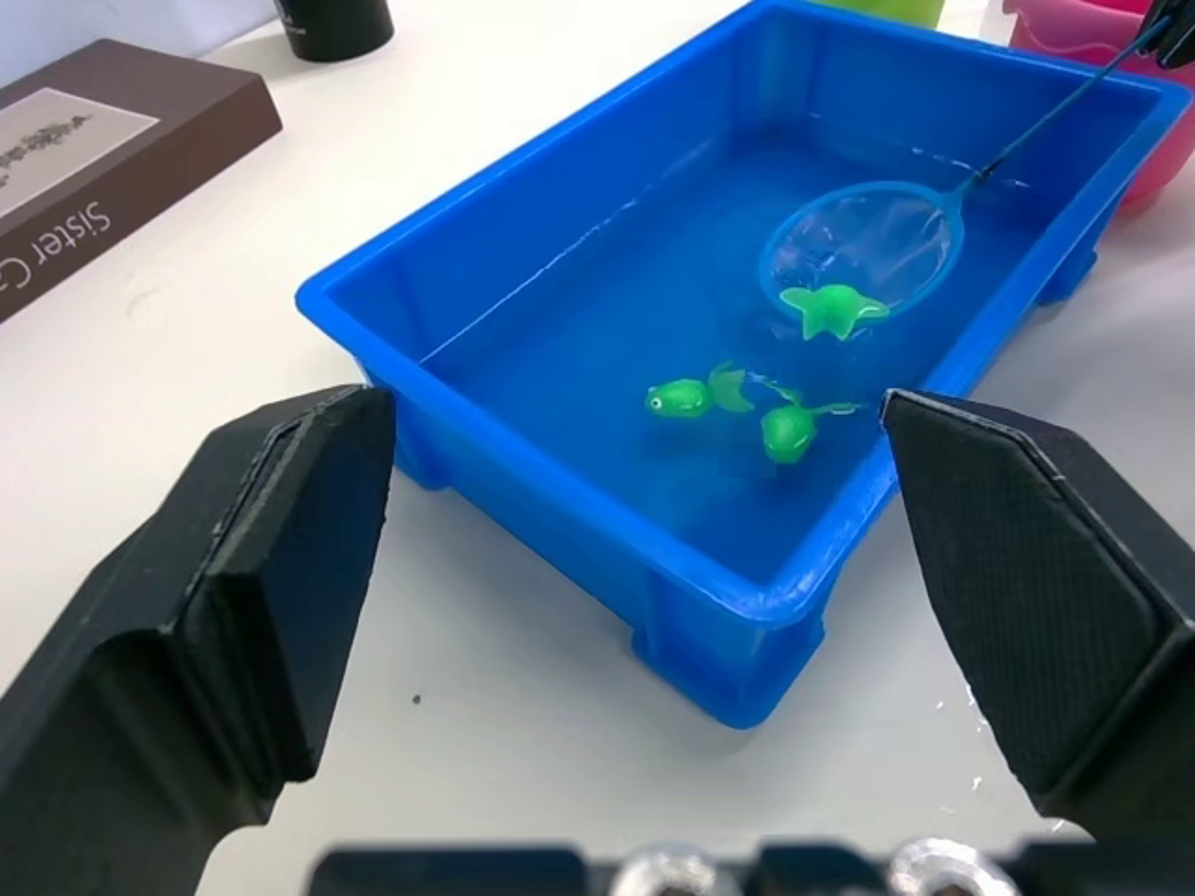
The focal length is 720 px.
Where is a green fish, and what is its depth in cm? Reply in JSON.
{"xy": [835, 308], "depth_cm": 24.2}
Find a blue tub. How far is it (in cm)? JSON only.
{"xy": [579, 279], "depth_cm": 30.1}
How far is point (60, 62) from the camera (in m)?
0.472
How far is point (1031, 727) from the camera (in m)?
0.068
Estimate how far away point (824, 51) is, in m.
0.320
